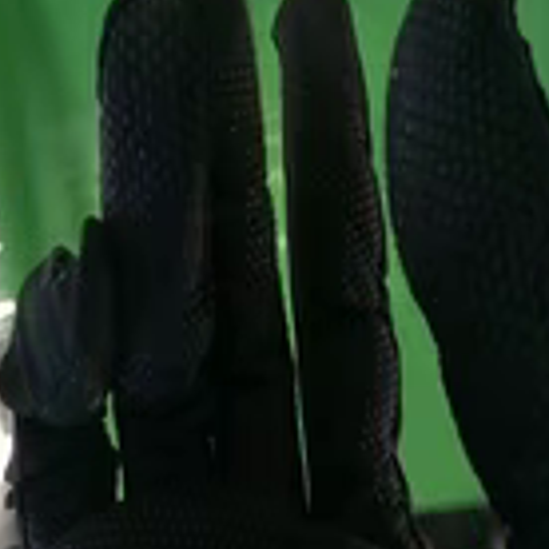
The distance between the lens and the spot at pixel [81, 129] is 1138 mm.
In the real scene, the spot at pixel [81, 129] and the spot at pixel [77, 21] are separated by 154 mm, point to point.
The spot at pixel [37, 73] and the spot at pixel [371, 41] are 841 mm apart.
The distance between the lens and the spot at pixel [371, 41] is 1086 mm.
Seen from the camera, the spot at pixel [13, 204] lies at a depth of 1144 mm.
